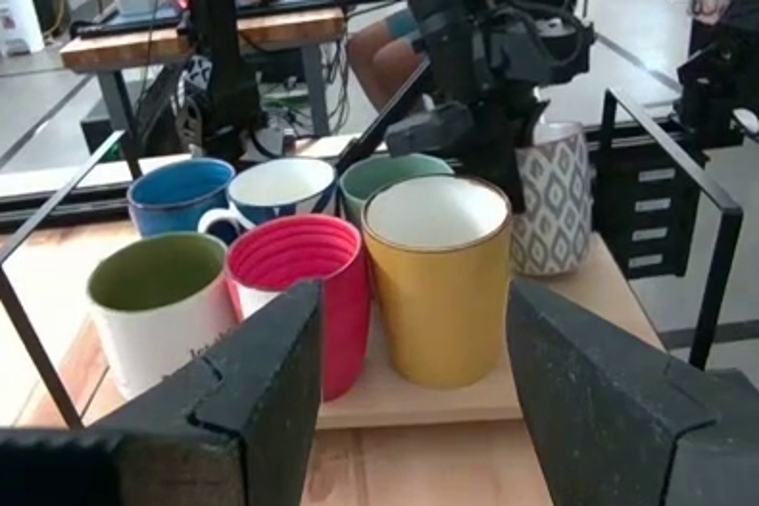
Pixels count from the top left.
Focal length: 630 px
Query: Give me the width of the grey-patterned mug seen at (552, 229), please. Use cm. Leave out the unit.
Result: 5.1
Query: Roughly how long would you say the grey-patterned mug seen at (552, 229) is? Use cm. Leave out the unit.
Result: 11.7
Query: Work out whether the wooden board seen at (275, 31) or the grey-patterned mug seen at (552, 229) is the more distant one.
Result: wooden board
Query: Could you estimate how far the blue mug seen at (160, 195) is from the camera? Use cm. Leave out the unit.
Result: 51.0
